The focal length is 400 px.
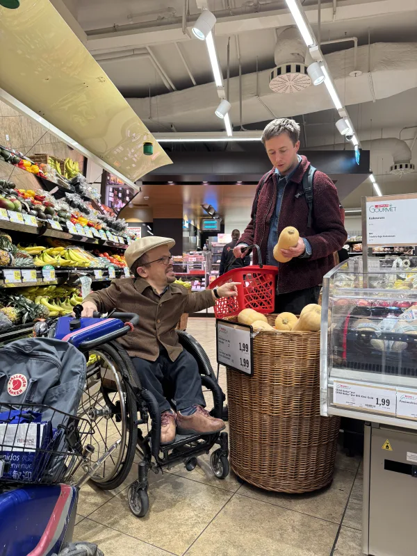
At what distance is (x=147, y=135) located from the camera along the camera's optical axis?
177 inches

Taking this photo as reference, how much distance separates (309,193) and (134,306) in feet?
3.59

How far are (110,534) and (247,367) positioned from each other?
34.3 inches

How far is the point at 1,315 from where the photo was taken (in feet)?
8.51

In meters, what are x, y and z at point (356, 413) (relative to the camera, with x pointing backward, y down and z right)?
(-1.28, 0.43, 0.47)

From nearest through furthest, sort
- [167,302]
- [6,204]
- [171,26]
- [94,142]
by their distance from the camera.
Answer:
1. [167,302]
2. [6,204]
3. [94,142]
4. [171,26]

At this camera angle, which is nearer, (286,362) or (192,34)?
(286,362)

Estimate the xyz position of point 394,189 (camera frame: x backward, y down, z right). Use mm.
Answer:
(-15883, -3489, 7321)

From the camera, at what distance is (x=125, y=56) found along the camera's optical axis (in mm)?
6938

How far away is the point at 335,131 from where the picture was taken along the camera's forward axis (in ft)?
34.5

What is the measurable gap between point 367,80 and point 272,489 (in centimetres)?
670

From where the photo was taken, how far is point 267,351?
1.79 meters

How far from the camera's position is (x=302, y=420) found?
182cm

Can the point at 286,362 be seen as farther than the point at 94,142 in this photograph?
No

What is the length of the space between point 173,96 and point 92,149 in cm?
448

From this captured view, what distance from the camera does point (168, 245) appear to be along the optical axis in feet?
7.16

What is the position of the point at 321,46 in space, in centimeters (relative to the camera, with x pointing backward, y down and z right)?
(-677, -388, 190)

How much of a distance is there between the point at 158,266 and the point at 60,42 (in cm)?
161

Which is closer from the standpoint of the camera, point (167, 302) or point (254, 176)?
point (167, 302)

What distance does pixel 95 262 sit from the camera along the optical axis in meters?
4.13

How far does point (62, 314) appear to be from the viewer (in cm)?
347

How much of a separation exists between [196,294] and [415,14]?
6.09m

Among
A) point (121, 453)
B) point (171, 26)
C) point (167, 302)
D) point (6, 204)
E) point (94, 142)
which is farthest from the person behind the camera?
point (171, 26)
